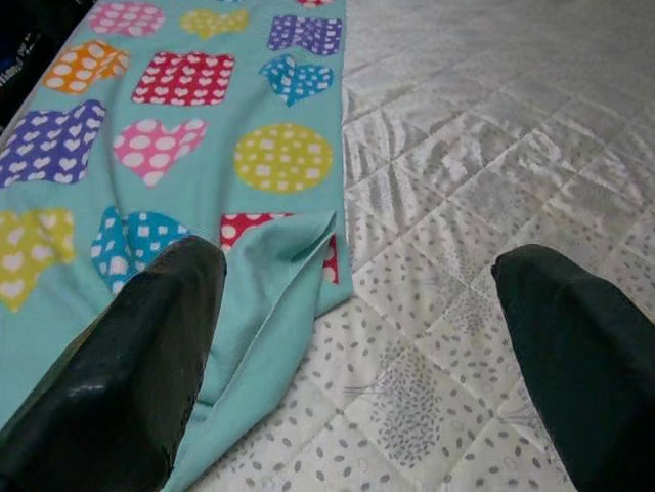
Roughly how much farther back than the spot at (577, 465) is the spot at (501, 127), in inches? 23.6
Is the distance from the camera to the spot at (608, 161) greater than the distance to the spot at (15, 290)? yes
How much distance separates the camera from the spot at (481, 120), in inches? 26.7
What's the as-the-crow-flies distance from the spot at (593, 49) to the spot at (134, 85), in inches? 35.4
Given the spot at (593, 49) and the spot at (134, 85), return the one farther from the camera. spot at (593, 49)
